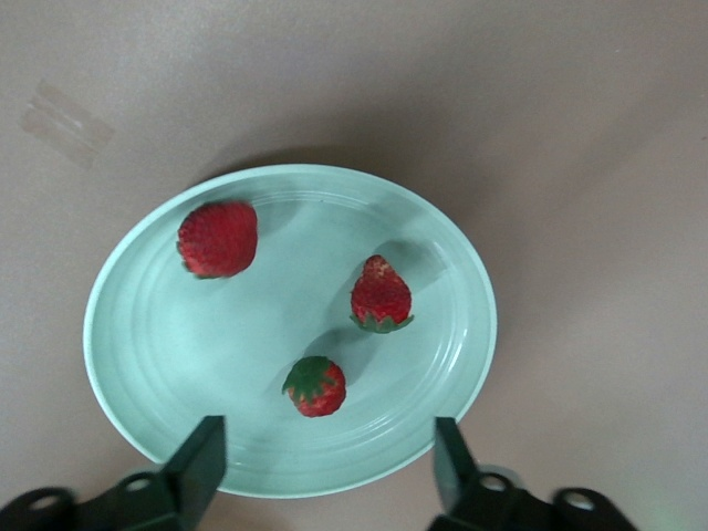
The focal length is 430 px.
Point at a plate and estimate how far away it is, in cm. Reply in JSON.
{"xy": [122, 333], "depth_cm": 20.2}
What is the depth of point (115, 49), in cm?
16.3
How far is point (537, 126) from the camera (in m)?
0.20
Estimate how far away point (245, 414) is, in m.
0.24
